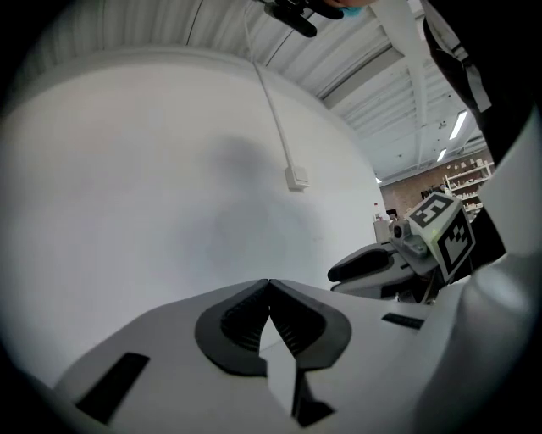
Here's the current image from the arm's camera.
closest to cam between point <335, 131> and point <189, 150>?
point <189, 150>
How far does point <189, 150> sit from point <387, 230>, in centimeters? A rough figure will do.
149
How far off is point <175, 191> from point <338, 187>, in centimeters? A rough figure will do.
82
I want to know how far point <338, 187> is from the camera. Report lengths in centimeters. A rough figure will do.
74
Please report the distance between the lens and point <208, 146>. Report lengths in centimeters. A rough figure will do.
35
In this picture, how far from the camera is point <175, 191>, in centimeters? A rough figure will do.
28
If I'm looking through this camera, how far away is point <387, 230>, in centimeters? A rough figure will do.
93
